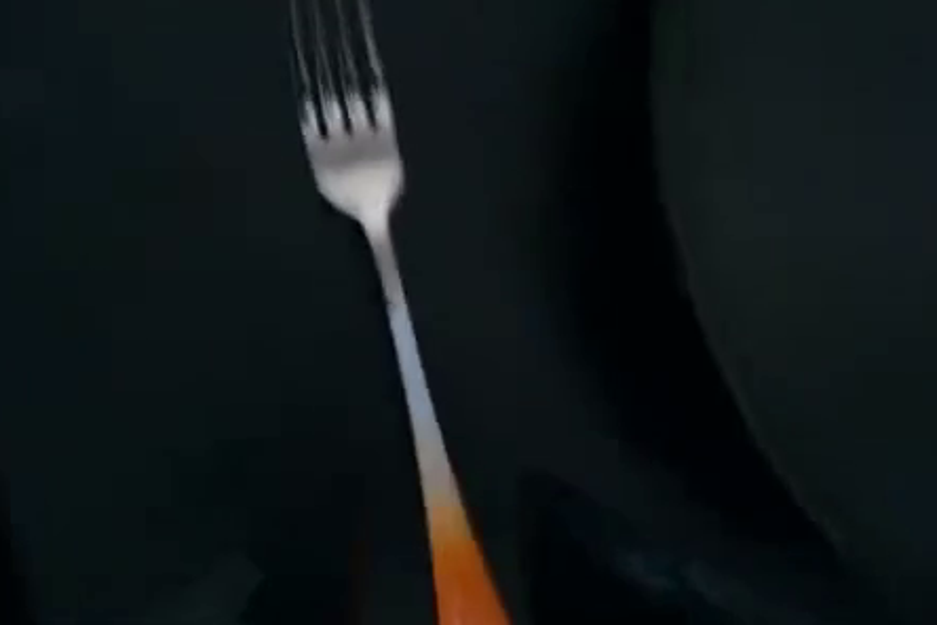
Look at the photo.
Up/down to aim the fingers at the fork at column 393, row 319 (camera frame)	Up.
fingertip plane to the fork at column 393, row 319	7 centimetres.
